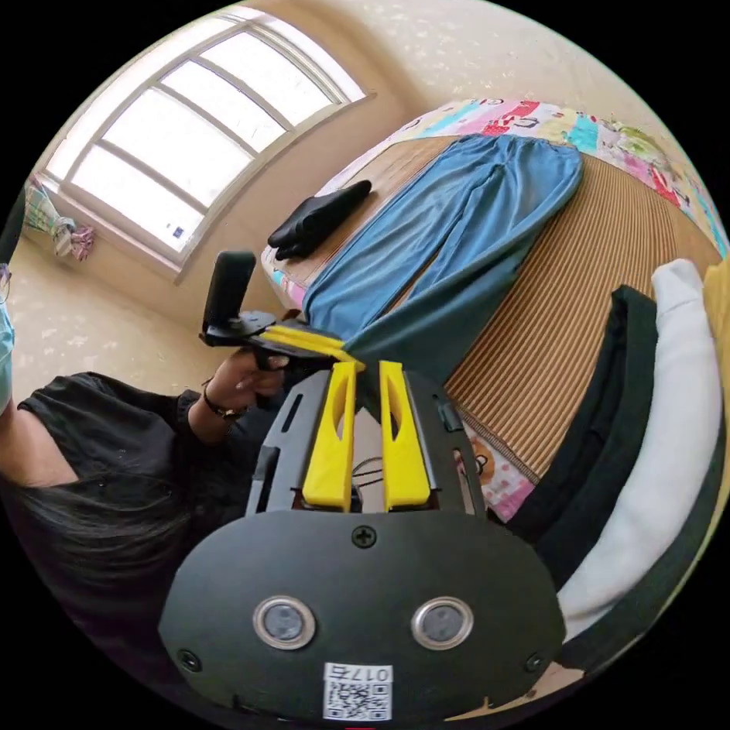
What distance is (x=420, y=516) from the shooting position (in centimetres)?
4.6

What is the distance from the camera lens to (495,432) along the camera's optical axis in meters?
0.184

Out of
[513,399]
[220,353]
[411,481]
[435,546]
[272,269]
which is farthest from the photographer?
[220,353]

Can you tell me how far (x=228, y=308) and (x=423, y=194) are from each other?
0.446 meters

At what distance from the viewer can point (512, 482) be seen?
0.158m

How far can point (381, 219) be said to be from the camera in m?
0.421

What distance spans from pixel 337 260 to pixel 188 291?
47.11 inches

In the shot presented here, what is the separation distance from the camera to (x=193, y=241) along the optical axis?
0.881 m

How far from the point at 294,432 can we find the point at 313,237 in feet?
1.936

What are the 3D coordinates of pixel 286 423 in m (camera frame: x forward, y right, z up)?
(0.081, -0.032, -0.023)

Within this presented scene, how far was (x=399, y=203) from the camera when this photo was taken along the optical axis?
0.410 meters

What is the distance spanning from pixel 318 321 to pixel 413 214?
290 millimetres

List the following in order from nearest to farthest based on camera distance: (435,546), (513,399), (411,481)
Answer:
(435,546) → (411,481) → (513,399)

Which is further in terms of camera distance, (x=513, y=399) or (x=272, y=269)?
(x=272, y=269)

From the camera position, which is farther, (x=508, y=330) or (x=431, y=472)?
(x=508, y=330)

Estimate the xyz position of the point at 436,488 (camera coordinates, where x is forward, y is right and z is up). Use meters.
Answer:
(0.059, 0.022, -0.039)

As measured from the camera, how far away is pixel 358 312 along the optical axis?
33.7 centimetres

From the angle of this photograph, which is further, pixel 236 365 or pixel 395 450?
pixel 236 365

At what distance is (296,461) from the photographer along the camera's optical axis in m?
0.066

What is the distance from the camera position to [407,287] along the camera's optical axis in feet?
0.990

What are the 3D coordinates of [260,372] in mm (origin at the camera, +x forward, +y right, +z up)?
(229, -119, -8)

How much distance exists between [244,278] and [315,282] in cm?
26.3

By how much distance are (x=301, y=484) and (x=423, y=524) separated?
0.126 ft
